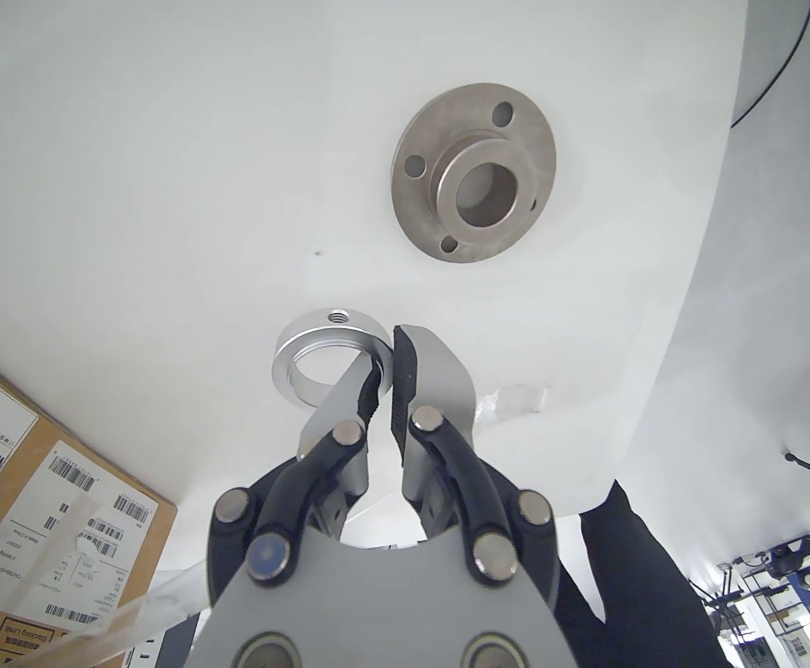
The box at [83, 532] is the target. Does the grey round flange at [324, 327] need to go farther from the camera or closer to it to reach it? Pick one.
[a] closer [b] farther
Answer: [b] farther
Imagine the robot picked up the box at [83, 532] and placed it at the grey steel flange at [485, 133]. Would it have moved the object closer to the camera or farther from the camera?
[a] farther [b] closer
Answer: [b] closer
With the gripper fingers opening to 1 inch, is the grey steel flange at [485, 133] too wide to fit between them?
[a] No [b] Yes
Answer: [b] Yes
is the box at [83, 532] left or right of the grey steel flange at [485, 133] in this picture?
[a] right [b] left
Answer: [b] left
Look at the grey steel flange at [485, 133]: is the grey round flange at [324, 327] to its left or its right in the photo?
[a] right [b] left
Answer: [b] left
